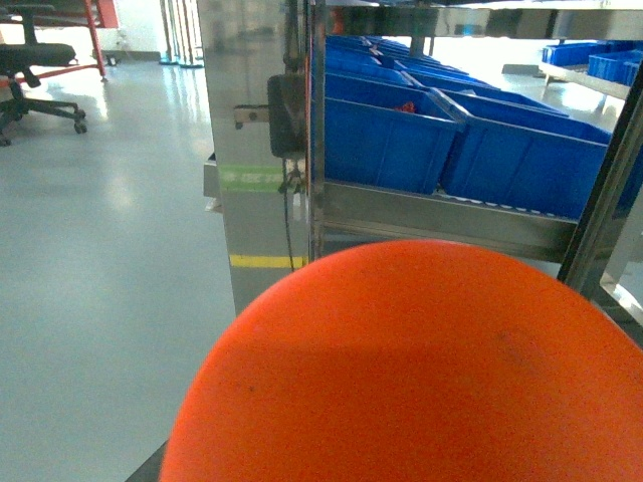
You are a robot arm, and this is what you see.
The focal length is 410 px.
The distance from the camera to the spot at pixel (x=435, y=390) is 2.6 in.
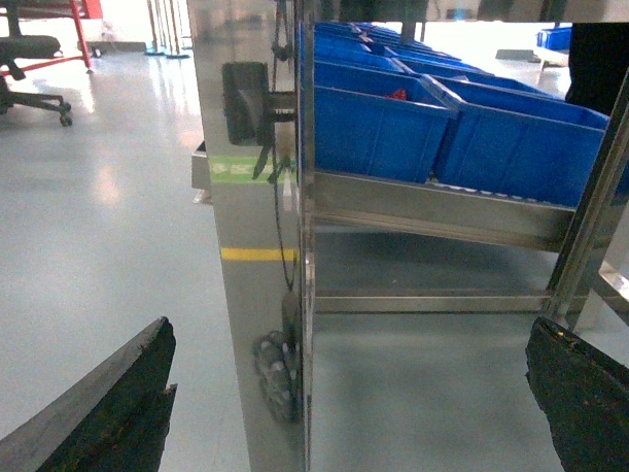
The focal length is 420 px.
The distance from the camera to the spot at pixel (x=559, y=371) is 3.4 in.
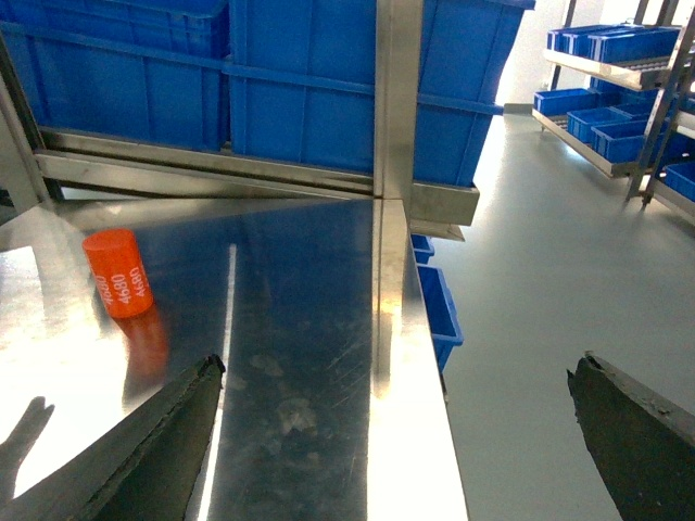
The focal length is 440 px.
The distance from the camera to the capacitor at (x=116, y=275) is 16.9 in.
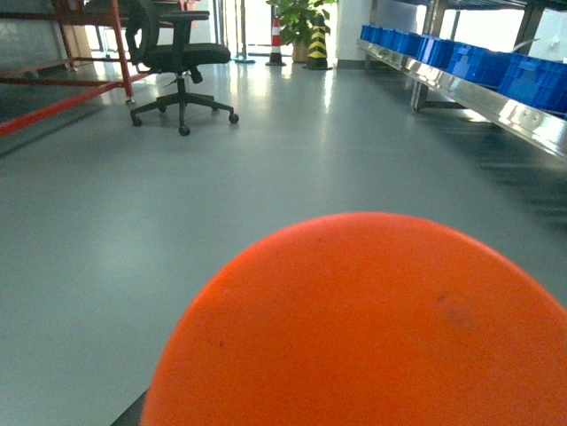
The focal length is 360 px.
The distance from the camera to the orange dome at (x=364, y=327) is 3.0 in.
